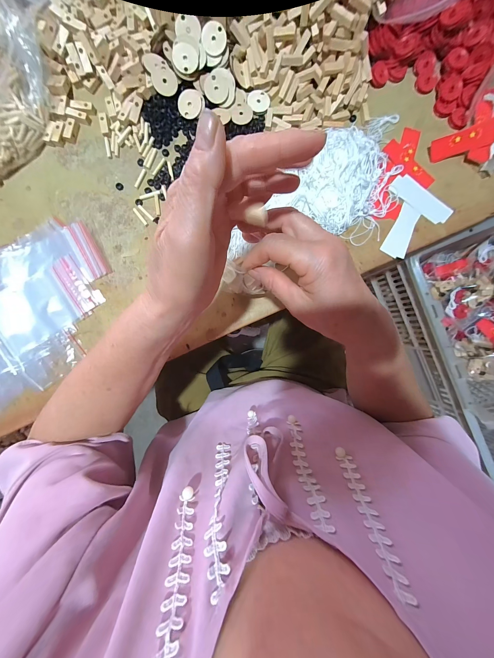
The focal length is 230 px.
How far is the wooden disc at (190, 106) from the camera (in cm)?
32.7
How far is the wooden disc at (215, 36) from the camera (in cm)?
31.3
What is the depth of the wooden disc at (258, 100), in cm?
34.3
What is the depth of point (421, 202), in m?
0.339
